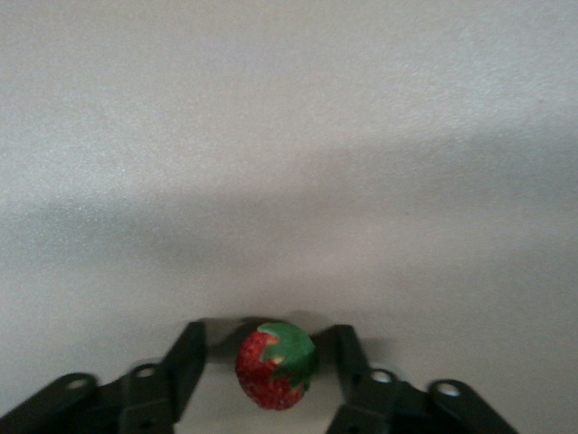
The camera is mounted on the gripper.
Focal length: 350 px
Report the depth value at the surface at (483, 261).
Roughly 0.140 m
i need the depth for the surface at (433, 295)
Roughly 0.143 m
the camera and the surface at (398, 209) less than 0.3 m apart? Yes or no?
Yes
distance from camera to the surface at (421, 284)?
Roughly 0.143 m
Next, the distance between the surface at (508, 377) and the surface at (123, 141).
Roughly 0.188 m
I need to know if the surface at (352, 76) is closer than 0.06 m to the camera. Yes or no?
No
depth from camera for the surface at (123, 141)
Roughly 0.142 m
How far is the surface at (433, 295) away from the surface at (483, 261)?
Roughly 0.024 m
